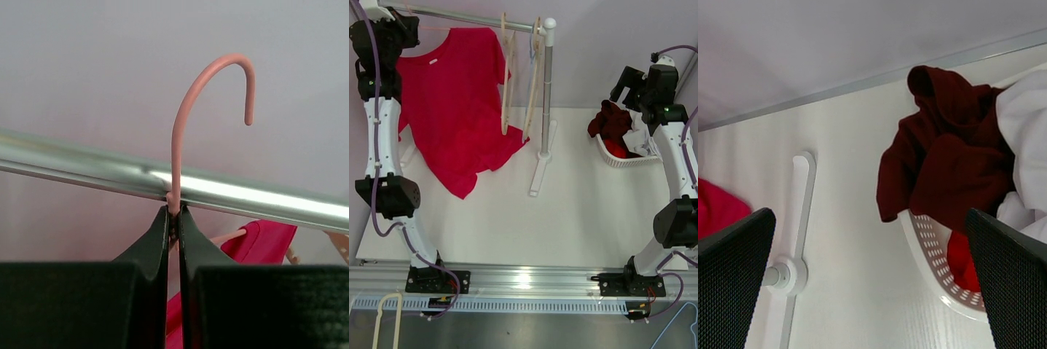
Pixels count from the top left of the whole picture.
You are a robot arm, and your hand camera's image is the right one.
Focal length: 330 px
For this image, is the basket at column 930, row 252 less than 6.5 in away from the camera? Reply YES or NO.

NO

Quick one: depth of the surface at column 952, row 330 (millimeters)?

402 mm

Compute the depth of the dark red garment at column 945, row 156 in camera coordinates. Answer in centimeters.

32.2 cm

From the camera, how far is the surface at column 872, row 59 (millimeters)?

501 mm

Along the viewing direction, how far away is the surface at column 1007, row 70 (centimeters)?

46.9 cm

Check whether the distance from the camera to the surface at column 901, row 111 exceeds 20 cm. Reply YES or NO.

YES

